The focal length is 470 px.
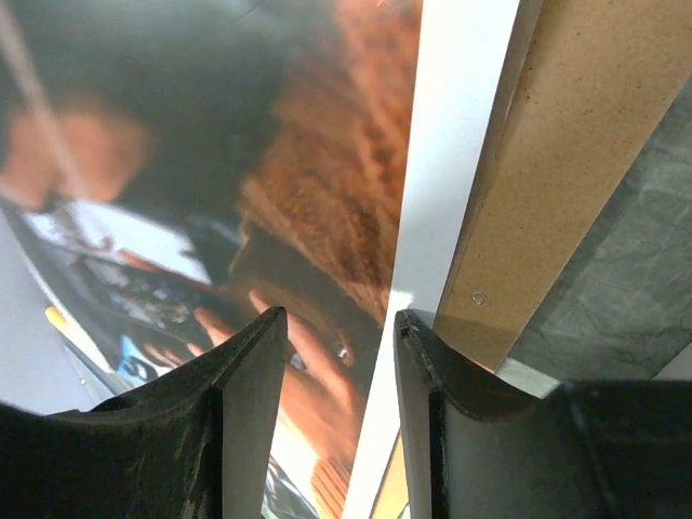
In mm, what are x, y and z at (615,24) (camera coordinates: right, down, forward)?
(47, -41, 80)

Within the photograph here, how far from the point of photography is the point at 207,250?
0.220 meters

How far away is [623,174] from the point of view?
0.300 ft

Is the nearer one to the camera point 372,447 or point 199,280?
point 372,447

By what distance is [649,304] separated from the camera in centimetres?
10.2

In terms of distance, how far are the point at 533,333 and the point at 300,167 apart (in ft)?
0.278

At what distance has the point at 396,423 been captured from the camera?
18.4cm

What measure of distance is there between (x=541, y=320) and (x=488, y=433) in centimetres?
8.5

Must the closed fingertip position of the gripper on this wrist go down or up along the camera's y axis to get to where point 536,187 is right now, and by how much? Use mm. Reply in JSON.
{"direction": "up", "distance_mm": 34}

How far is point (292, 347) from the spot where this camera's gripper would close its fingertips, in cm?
6.9

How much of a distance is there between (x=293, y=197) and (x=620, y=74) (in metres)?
0.101

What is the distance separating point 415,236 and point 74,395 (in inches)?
29.39

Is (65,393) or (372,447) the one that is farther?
(65,393)

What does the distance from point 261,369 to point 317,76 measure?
0.078 meters

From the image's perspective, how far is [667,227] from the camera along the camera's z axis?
3.62 inches

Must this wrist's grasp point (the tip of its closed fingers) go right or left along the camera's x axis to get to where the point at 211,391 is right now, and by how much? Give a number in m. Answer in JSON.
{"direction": "left", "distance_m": 0.021}

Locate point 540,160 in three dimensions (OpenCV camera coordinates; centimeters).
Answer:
(4.2, -2.1, 10.0)

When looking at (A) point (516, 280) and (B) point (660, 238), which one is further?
(A) point (516, 280)

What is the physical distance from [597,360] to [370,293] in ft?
0.229

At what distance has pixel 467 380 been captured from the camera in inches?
3.36

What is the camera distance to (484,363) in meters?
0.140

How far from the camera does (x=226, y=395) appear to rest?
0.083 metres

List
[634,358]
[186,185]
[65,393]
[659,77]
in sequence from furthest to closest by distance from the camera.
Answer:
[65,393], [186,185], [634,358], [659,77]

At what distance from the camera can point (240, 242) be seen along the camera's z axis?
197 millimetres

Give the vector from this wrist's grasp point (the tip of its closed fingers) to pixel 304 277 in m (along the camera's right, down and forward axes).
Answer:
(-0.014, -0.011, 0.028)

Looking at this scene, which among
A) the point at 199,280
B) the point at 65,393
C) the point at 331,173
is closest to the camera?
the point at 331,173

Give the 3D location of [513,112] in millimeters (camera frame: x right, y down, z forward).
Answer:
(36, -31, 99)
